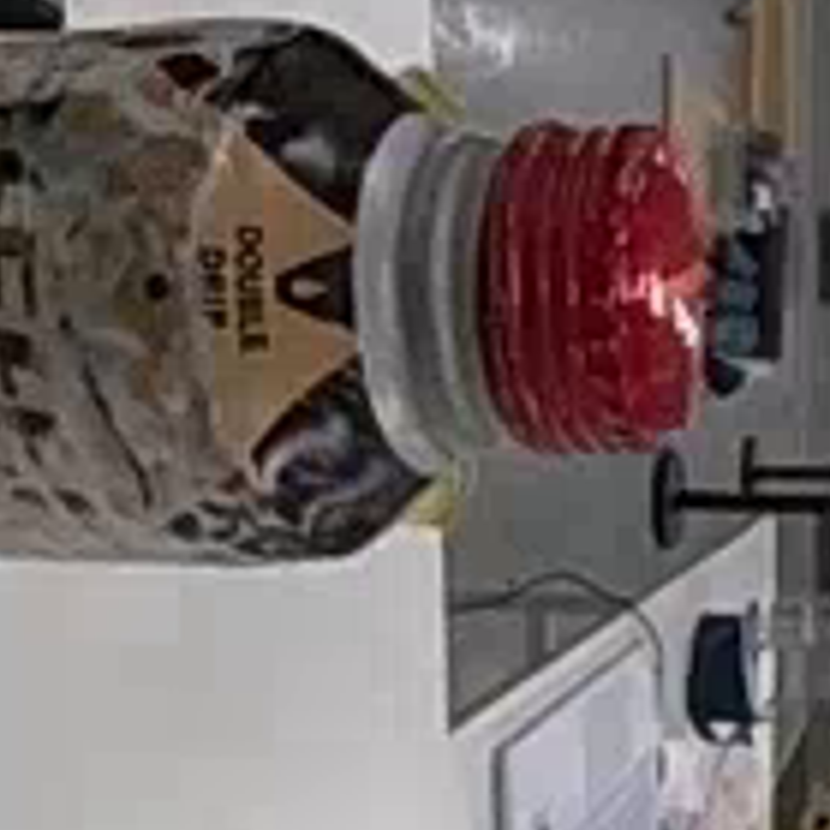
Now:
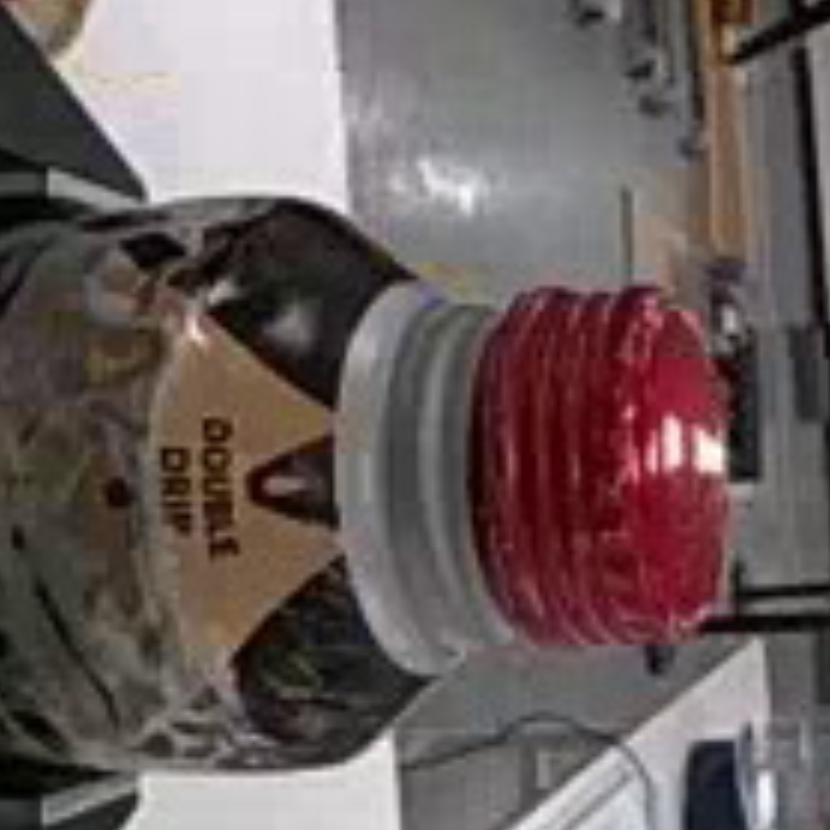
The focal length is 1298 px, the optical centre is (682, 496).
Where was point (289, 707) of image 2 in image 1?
moved
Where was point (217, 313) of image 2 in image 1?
moved
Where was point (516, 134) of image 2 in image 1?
out of view
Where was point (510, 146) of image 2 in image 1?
out of view
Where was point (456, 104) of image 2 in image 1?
out of view
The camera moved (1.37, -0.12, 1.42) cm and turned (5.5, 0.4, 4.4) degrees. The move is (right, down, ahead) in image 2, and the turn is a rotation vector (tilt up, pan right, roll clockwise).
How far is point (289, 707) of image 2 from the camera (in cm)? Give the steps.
In image 1: it moved, so can't triangulate
Depth by eye ≈ 17.4 cm
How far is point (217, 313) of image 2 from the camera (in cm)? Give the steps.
In image 1: it moved, so can't triangulate
Depth by eye ≈ 16.8 cm
